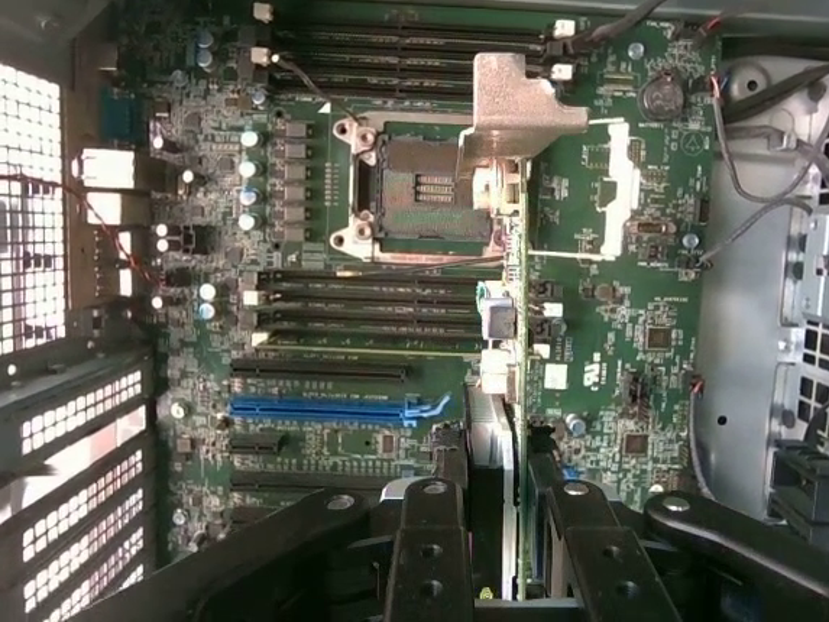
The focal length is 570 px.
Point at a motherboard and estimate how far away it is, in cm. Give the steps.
Location: (371, 268)
Edge pixels: (144, 274), (698, 289)
Apparent span = √((698 - 144)² + (289 - 274)²) = 554 px
Physical span ≈ 28.6 cm
Distance = focal length × physical span / apparent span = 570 × 28.6 / 554 = 29.4 cm
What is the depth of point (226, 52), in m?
0.282
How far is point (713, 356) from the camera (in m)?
0.321
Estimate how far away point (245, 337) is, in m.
0.296
